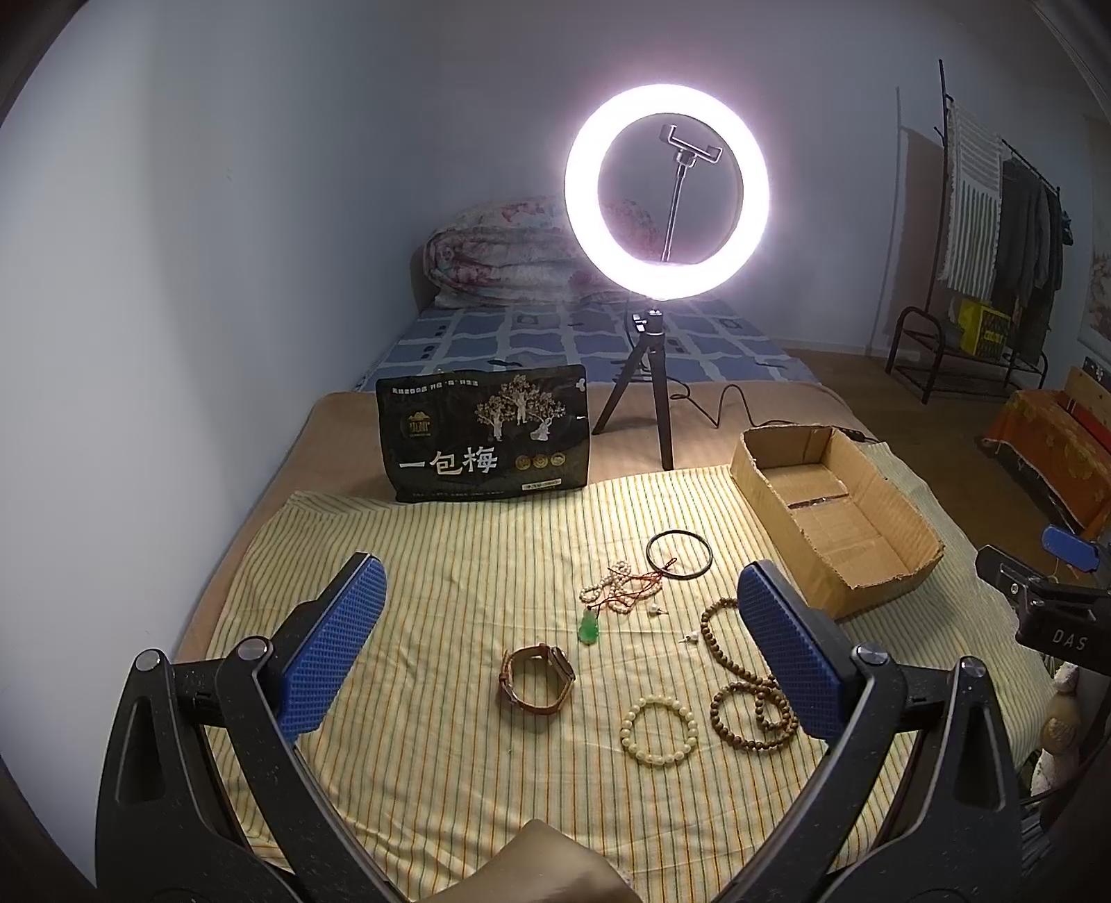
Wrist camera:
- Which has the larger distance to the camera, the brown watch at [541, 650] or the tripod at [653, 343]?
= tripod
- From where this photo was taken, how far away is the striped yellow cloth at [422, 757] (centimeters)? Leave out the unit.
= 24.0
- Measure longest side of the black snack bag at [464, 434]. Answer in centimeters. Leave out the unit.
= 23.2
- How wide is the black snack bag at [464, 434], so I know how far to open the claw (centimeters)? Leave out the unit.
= 14.5
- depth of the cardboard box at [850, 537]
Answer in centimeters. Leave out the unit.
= 40.3
